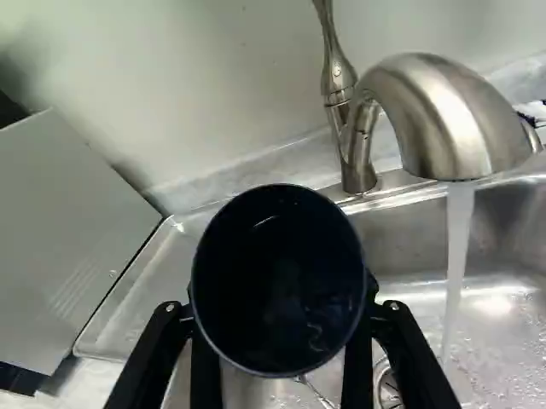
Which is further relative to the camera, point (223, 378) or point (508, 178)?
point (223, 378)

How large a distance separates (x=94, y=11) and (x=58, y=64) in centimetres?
14.1

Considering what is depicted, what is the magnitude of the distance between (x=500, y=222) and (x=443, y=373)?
13.48 inches

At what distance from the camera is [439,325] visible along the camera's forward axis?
1.160ft

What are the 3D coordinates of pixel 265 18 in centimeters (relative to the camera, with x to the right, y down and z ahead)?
(-2.2, -29.3, 30.0)

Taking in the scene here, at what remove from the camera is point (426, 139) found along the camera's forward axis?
0.330 feet

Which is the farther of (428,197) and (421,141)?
(428,197)

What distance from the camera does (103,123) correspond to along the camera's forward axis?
0.443 metres

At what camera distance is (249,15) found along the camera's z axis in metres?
0.300

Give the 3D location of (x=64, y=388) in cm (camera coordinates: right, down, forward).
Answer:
(-33.6, 27.2, 29.9)

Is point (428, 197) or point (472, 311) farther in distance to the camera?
point (472, 311)

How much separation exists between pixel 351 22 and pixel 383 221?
305 mm

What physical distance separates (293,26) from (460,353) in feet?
1.889

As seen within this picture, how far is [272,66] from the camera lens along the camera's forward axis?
0.340m

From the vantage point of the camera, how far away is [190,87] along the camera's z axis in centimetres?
37.6

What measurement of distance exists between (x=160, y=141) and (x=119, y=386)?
19.16 inches

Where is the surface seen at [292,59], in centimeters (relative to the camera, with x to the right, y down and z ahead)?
(1.9, -25.3, 33.1)

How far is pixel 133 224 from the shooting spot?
458 mm

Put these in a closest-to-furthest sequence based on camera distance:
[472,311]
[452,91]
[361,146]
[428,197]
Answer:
[452,91] → [361,146] → [428,197] → [472,311]

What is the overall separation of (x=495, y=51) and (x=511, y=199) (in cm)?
23.1

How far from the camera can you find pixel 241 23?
30.6cm

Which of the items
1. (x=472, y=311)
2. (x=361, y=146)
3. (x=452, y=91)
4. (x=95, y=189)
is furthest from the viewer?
(x=95, y=189)

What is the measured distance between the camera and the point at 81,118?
0.438 metres
